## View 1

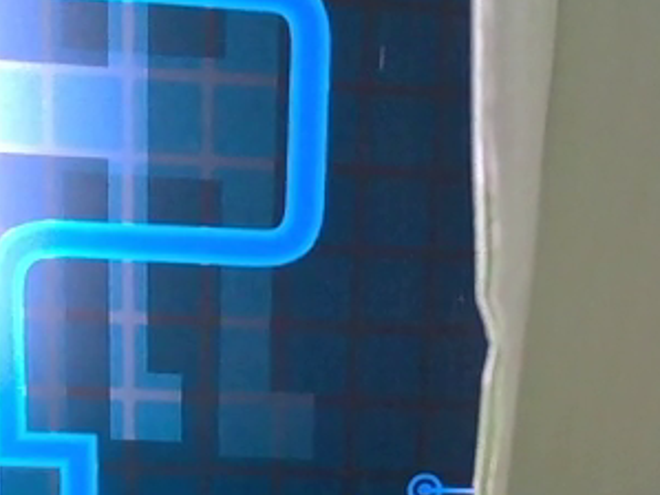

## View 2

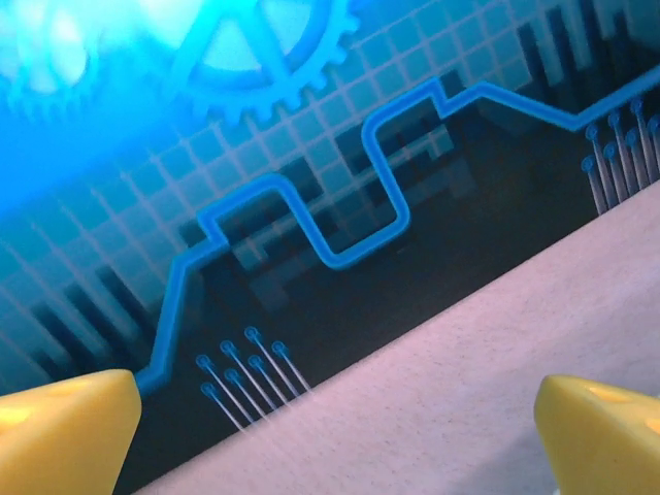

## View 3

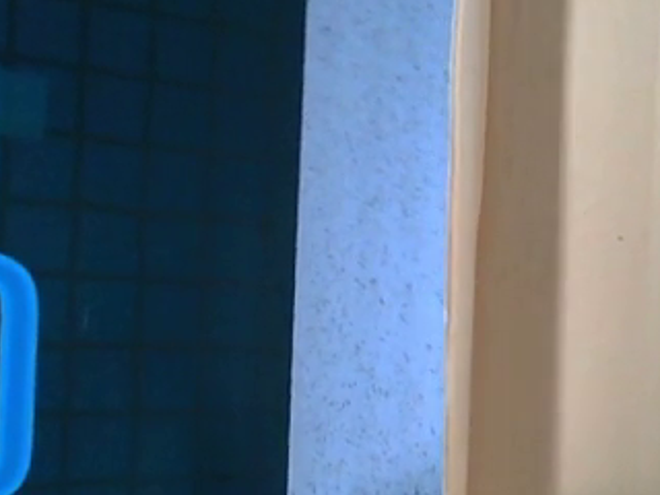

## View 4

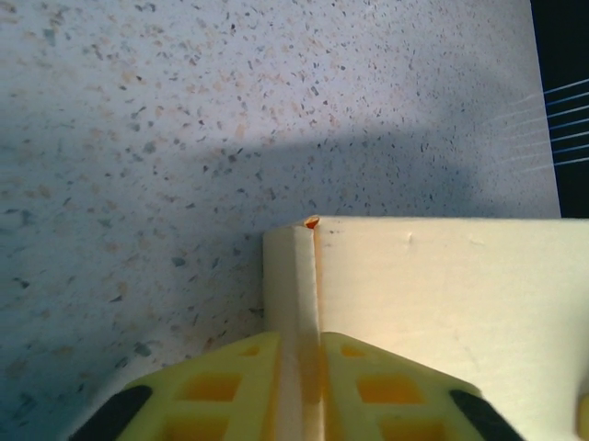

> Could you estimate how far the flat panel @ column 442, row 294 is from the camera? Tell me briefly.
Depth: 11.3 centimeters.
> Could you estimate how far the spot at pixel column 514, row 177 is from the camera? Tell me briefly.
36.2 centimeters or so.
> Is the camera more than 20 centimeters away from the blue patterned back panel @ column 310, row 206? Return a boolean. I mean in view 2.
true
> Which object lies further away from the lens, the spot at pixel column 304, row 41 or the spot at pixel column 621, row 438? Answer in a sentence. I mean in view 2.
My answer is the spot at pixel column 304, row 41.
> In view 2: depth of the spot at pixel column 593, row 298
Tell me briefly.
Depth: 46.8 centimeters.
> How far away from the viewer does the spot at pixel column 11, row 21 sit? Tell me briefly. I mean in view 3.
Close to 45.4 centimeters.
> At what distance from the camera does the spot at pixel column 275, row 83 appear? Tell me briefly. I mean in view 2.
About 45.1 centimeters.
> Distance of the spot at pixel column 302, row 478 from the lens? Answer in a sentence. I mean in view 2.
I'd estimate 45.3 centimeters.
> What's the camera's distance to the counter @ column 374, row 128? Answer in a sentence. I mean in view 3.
The camera is 40.0 centimeters from the counter @ column 374, row 128.
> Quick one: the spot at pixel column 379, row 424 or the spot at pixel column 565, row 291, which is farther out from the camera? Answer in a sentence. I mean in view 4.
That would be the spot at pixel column 565, row 291.
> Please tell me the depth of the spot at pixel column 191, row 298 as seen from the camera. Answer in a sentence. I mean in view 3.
It's roughly 47.4 centimeters from the lens.
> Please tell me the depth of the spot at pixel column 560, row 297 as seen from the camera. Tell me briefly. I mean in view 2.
About 49.4 centimeters from the camera.
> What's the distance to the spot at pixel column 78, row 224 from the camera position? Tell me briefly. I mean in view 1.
About 41.9 centimeters.
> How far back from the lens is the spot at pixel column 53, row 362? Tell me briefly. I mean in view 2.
48.8 centimeters.
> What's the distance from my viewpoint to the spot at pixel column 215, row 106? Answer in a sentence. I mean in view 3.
The depth is 48.8 centimeters.
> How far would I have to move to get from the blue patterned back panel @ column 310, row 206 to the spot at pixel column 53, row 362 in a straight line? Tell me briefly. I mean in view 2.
approx 37.1 centimeters
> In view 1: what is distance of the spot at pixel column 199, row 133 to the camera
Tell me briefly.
Close to 40.8 centimeters.
